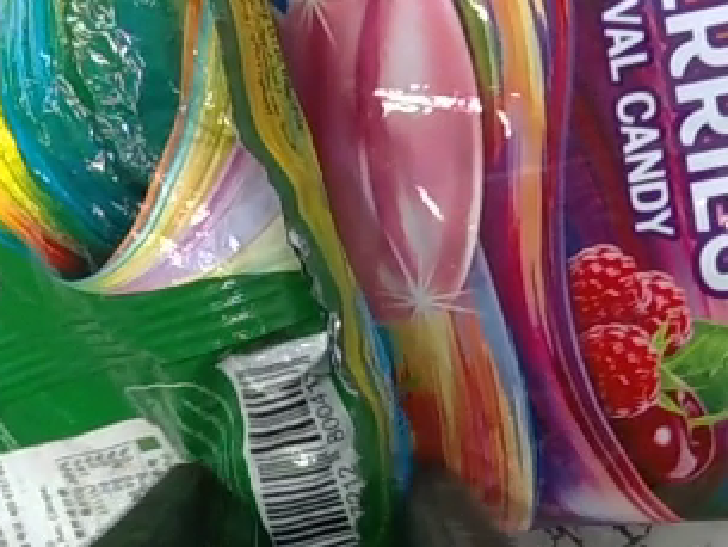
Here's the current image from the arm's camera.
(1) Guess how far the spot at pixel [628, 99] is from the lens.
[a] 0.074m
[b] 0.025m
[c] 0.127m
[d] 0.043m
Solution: c
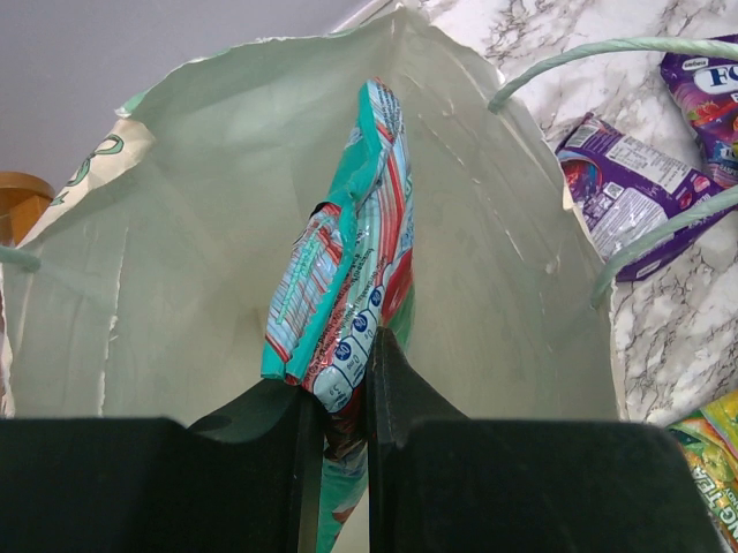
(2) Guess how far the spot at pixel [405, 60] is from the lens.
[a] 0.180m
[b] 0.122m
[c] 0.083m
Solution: a
